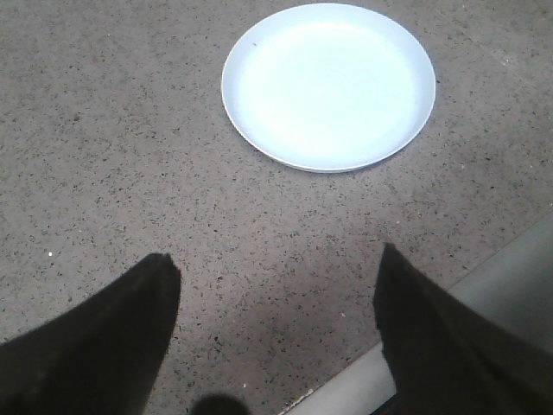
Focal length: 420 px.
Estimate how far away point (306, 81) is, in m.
0.386
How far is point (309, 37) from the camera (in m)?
0.405
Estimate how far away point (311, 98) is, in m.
0.377
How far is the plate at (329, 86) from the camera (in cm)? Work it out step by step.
Actual span ≈ 18.3 cm
Edges: (221, 88), (435, 88)
Apparent span = 435 - 221 = 214 px
Depth = focal length · actual span / apparent span = 420 · 18.3 / 214 = 35.9 cm
